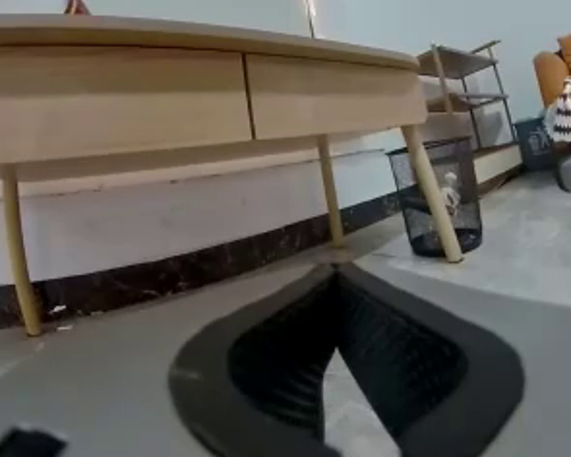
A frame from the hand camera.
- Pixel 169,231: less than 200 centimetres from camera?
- Yep.
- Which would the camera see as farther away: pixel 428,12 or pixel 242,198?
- Pixel 428,12.
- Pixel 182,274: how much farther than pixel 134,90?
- 52.8 centimetres.
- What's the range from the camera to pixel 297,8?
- 112.8 centimetres.
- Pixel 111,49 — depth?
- 24.8 centimetres.
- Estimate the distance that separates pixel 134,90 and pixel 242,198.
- 59.9 centimetres.
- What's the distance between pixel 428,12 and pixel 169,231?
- 201.7 centimetres.
